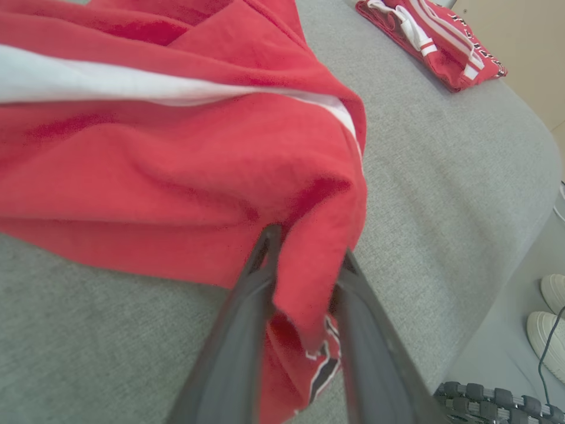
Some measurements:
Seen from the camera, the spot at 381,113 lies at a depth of 25 centimeters.
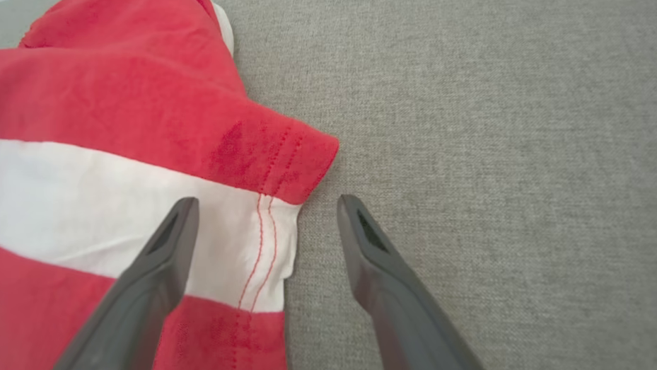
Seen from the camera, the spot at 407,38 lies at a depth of 18 centimeters.
